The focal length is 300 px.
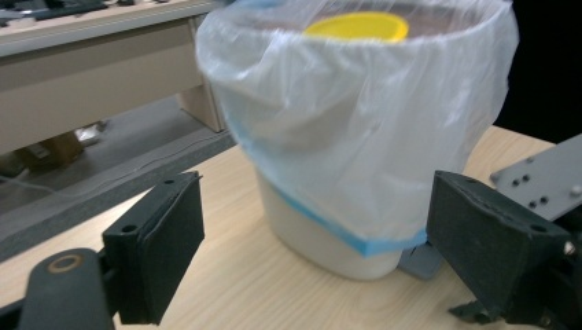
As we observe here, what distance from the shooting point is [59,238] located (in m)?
0.394

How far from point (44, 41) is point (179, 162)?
2.602ft

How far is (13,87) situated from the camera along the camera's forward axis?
119.8cm

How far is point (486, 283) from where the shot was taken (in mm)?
70

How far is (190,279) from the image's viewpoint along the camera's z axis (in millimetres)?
331

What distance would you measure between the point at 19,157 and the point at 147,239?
7.302 feet

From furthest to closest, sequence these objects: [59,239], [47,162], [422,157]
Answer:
[47,162] → [59,239] → [422,157]

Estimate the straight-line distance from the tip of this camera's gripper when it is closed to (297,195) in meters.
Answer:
0.142

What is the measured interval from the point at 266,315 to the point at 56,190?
5.791 feet

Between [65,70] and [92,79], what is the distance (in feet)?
0.340

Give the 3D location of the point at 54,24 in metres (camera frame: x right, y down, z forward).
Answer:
(-1.017, -0.605, 1.268)

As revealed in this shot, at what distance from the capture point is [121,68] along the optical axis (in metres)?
1.406

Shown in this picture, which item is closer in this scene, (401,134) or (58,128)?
(401,134)

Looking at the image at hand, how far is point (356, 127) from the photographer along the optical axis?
0.197m

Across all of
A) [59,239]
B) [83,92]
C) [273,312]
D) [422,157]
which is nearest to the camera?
[422,157]

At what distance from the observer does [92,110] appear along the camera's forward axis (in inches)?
55.86

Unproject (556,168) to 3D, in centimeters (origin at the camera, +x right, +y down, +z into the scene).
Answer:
(18.9, 0.2, 21.1)

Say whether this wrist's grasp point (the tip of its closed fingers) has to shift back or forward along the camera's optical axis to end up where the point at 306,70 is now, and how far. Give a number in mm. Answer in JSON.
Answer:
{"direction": "forward", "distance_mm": 73}

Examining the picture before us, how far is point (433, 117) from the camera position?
7.79 inches

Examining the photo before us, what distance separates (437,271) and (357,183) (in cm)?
17.4

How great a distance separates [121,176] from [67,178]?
0.310m

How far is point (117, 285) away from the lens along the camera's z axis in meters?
0.062

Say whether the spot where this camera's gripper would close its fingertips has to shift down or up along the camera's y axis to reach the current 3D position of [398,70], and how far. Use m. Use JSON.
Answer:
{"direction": "up", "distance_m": 0.063}

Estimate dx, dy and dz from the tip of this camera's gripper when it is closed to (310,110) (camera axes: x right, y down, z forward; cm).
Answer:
(0.3, -4.4, 8.5)

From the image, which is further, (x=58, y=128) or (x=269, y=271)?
(x=58, y=128)

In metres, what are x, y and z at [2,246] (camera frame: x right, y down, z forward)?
(-1.255, 0.353, 1.287)

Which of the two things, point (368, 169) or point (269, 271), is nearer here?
point (368, 169)
